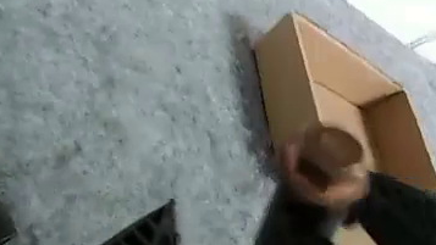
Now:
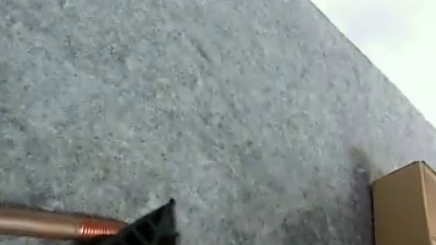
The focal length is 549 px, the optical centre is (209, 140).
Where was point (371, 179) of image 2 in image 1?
[253, 42]
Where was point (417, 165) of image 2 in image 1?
[290, 16]
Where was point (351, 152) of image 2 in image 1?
[226, 19]
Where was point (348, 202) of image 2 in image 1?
[230, 69]
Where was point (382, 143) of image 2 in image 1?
[259, 4]
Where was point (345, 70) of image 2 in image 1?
out of view
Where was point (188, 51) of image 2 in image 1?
out of view
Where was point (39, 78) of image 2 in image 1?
out of view
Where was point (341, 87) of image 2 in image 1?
out of view
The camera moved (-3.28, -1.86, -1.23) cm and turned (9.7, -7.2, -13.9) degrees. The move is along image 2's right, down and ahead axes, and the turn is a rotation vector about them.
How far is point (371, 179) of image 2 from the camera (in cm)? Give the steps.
In image 1: (253, 42)
Lens distortion: small
Without the rotation = (253, 42) rotated by (-9.7, 7.2, 13.9) degrees = (333, 156)
Disparity in x = 333 - 371 = -38 px
Pixels from centre = 333 - 209 = 124 px
Depth = (focal length * move right - pixels from centre * move ahead) / disparity = (549 * (-3.28) - 124 * (-1.23)) / (-38) = (-1800.72 - (-152.52)) / (-38) = -1648.2 / (-38) = 43.4 cm
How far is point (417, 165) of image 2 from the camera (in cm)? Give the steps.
In image 1: (290, 16)
Lens distortion: small
Without the rotation = (290, 16) rotated by (-9.7, 7.2, 13.9) degrees = (376, 139)
Disparity in x = 376 - 417 = -41 px
Pixels from centre = 376 - 209 = 167 px
Depth = (focal length * move right - pixels from centre * move ahead) / disparity = (549 * (-3.28) - 167 * (-1.23)) / (-41) = (-1800.72 - (-205.41)) / (-41) = -1595.31 / (-41) = 38.9 cm
